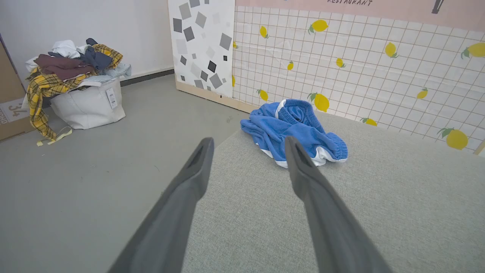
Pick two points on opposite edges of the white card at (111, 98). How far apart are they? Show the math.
Actual size ≈ 11.1 cm
Endpoints: (108, 88), (115, 107)
Apparent size = √((115 − 108)² + (107 − 88)²) = 20 px
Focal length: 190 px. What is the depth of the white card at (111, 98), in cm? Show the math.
Distance = focal length × actual size ÷ apparent size = 190 × 11.1 ÷ 20 = 105.5 cm
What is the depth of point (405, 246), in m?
0.207
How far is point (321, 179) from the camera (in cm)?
9.3
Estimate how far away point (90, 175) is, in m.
0.790
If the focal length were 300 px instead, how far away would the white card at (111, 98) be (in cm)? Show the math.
Distance = focal length × actual size ÷ apparent size = 300 × 11.1 ÷ 20 = 166.5 cm
